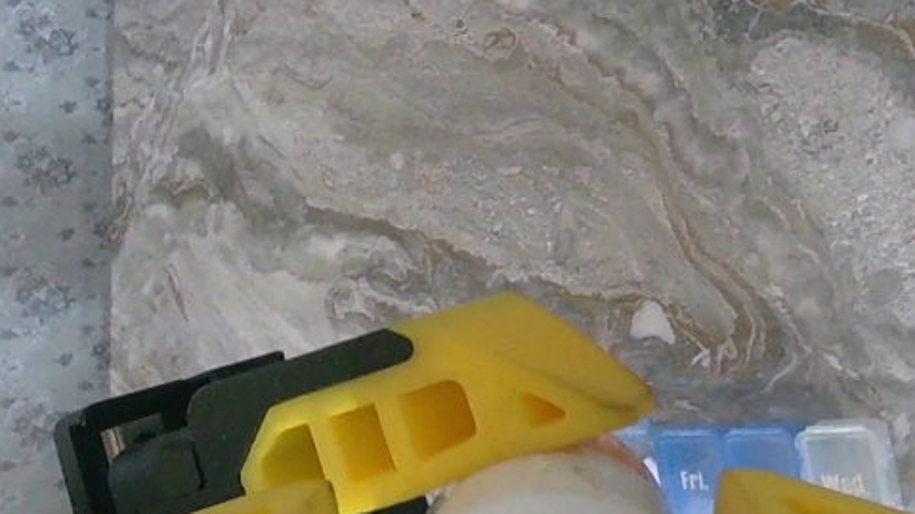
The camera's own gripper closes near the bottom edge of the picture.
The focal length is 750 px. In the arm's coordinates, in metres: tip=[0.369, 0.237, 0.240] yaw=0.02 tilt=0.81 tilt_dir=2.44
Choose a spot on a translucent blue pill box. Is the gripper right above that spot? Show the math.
Translucent blue pill box: pixel (845, 455)
Spot straight below the gripper: (526, 510)
Offset right in the image ~ -0.019 m (measured in the arm's xy plane; from this camera angle, the point appears right of the landing spot)
Offset up in the image ~ -0.036 m (measured in the arm's xy plane; from this camera angle, the point appears above the landing spot)
Image right, in the arm's axes = (cos(yaw), sin(yaw)) = (cos(0.02), sin(0.02)) = (1.000, 0.020)
Image up, in the arm's axes = (-sin(yaw), cos(yaw)) = (-0.020, 1.000)
Move = offset right * image right + offset up * image up = -0.019 * (1.000, 0.020) + (-0.036) * (-0.020, 1.000) = (-0.018, -0.036) m
Target = tip + move = (0.369, 0.237) + (-0.018, -0.036) = (0.351, 0.201) m
Distance to move = sqrt((-0.018)**2 + (-0.036)**2) = 0.040 m
Lined up (within 0.02 m)? 0.040 >= 0.02, so no
